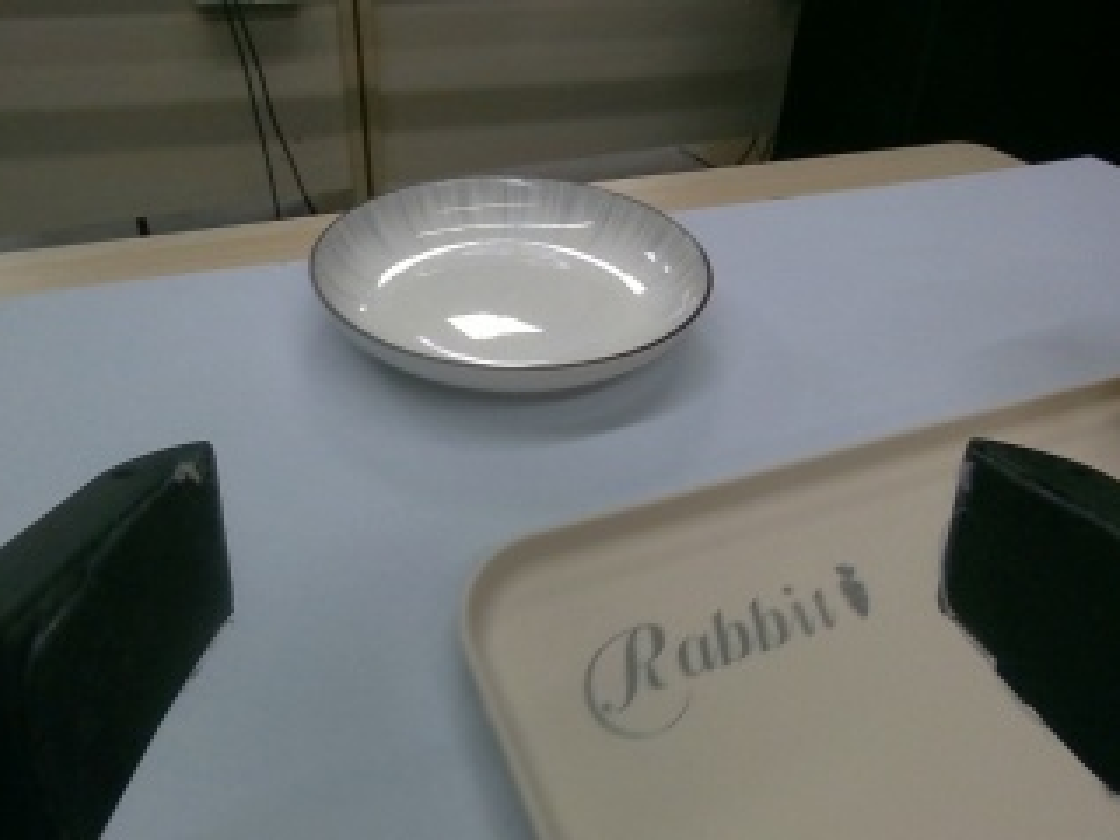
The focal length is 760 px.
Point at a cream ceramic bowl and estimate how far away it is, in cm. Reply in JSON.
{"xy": [516, 285], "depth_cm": 37.3}
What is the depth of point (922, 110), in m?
1.110
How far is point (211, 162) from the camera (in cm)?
130.3
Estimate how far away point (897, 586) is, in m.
0.241
